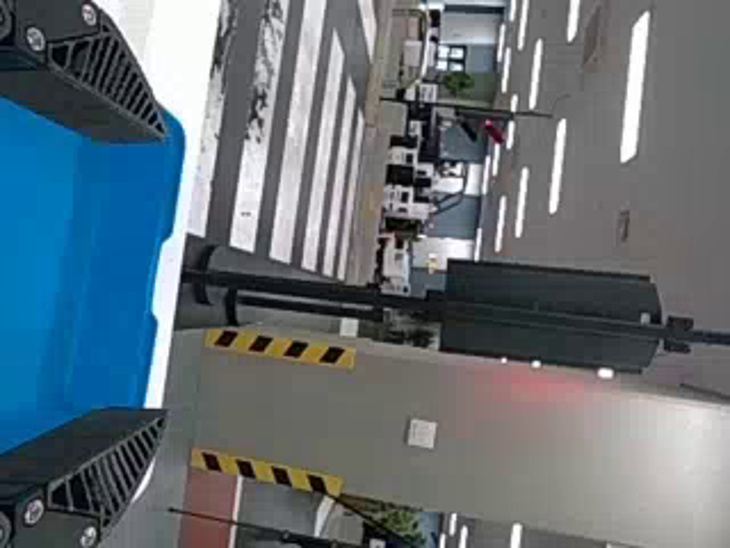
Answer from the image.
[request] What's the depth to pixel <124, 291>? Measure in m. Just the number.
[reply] 0.49
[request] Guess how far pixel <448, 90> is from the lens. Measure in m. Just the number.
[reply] 9.14
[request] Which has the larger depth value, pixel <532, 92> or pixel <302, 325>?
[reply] pixel <532, 92>
